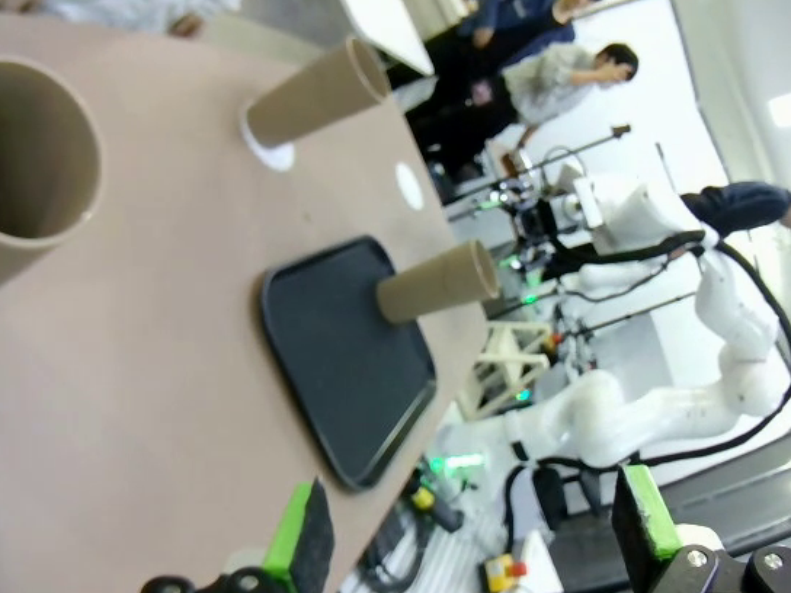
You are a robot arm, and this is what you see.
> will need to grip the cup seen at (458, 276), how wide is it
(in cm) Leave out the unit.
6.7
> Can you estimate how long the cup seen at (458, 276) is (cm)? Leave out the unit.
17.3
